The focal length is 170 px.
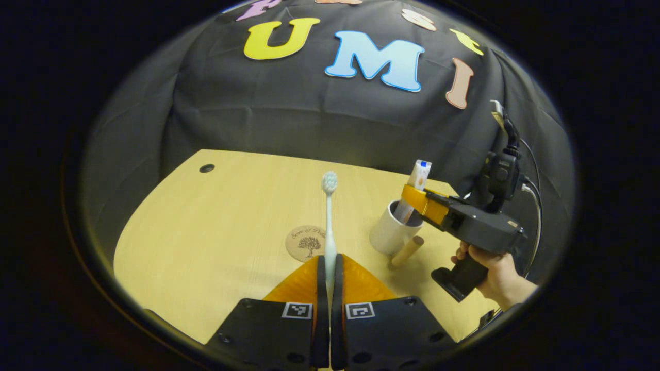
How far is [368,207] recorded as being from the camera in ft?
1.487

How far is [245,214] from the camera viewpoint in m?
0.333

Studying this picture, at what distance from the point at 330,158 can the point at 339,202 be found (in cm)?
37.1

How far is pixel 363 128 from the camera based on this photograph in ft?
2.174

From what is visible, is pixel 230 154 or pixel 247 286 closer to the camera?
pixel 247 286

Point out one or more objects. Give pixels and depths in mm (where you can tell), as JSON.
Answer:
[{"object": "wooden handle", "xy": [406, 252], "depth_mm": 255}, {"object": "toothpaste", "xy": [416, 180]}, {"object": "toothbrush", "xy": [329, 221]}, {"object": "white cup", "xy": [386, 234], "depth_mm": 291}, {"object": "round cork coaster", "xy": [308, 243], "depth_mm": 304}, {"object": "table", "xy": [206, 232], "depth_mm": 261}]

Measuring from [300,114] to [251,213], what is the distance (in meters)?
0.527

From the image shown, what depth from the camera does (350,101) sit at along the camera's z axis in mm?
601

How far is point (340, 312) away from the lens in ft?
0.201

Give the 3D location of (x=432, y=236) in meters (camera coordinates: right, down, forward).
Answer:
(0.292, 0.154, 0.392)

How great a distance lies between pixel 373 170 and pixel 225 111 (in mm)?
787

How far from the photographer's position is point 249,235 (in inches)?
11.39

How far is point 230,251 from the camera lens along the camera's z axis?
9.60 inches

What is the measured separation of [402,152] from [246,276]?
77.8 cm

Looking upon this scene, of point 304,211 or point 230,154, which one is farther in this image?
point 230,154

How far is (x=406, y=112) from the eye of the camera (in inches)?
23.11

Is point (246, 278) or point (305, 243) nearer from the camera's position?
point (246, 278)

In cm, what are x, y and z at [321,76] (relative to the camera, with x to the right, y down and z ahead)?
(-3.8, -53.6, 53.6)
